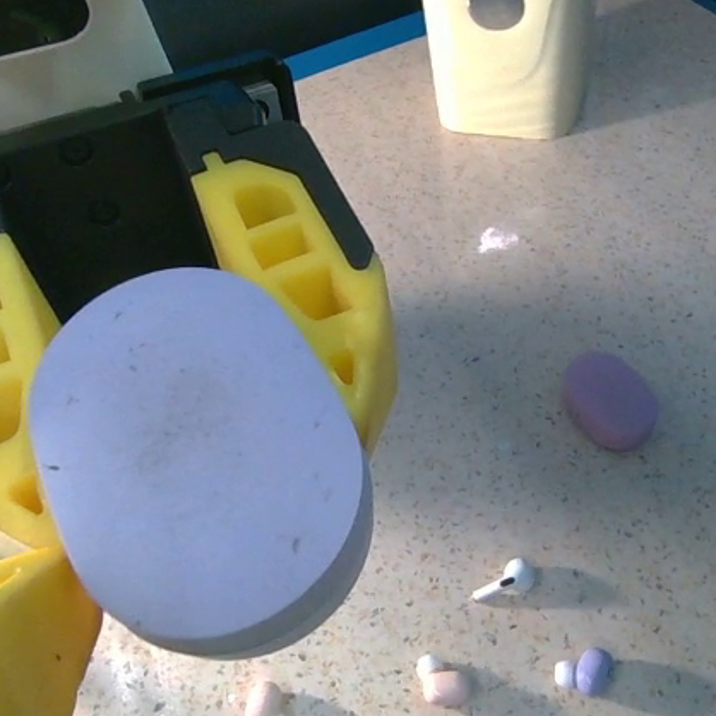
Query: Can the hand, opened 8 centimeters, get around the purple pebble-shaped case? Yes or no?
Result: yes
